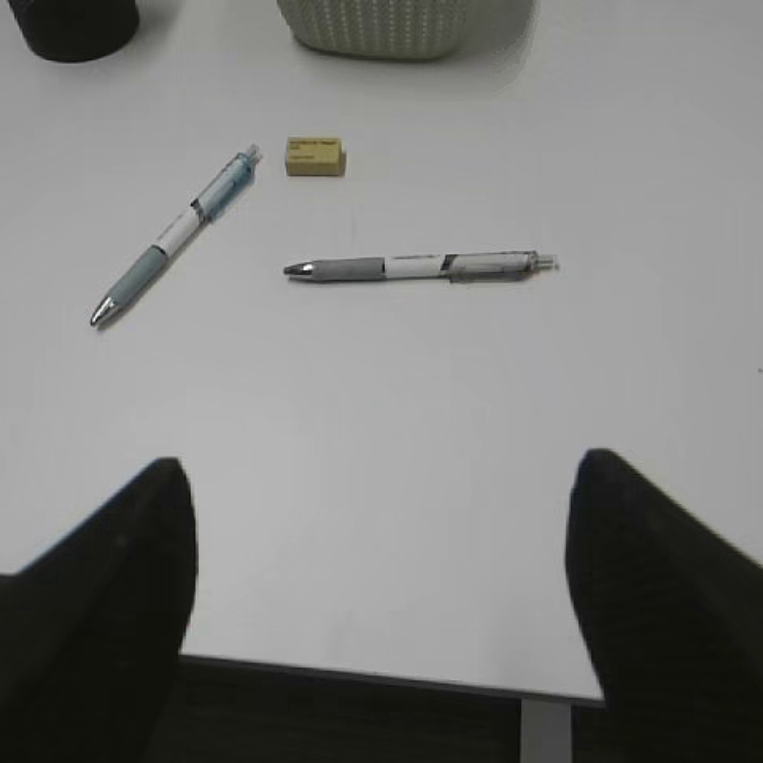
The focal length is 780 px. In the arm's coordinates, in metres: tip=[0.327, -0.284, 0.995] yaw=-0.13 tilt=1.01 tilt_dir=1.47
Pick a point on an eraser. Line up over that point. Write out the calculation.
Eraser: at (313, 158)
Going straight down, the gripper lands at: (407, 727)
Gap right in the image ≈ -0.043 m
Gap up in the image ≈ 0.300 m
Image right, in the arm's axes = (cos(yaw), sin(yaw)) = (cos(-0.13), sin(-0.13)) = (0.992, -0.130)
Image up, in the arm's axes = (-sin(yaw), cos(yaw)) = (0.130, 0.992)
Move = gap right · image right + gap up · image up = -0.043 · (0.992, -0.130) + 0.300 · (0.130, 0.992) = (-0.004, 0.303) m
New position = tip + move = (0.327, -0.284) + (-0.004, 0.303) = (0.323, 0.019) m
Distance to move = √((-0.004)² + 0.303²) = 0.303 m
Lined up to begin with (within 0.02 m)? 0.303 ≥ 0.02, so no
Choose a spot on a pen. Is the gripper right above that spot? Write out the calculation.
Pen: at (236, 175)
Going straight down, the gripper lands at: (407, 727)
Gap right in the image ≈ -0.088 m
Gap up in the image ≈ 0.291 m
Image right, in the arm's axes = (cos(yaw), sin(yaw)) = (cos(-0.13), sin(-0.13)) = (0.992, -0.130)
Image up, in the arm's axes = (-sin(yaw), cos(yaw)) = (0.130, 0.992)
Move = gap right · image right + gap up · image up = -0.088 · (0.992, -0.130) + 0.291 · (0.130, 0.992) = (-0.049, 0.300) m
New position = tip + move = (0.327, -0.284) + (-0.049, 0.300) = (0.278, 0.016) m
Distance to move = √((-0.049)² + 0.300²) = 0.304 m
Lined up (within 0.02 m)? 0.304 ≥ 0.02, so no
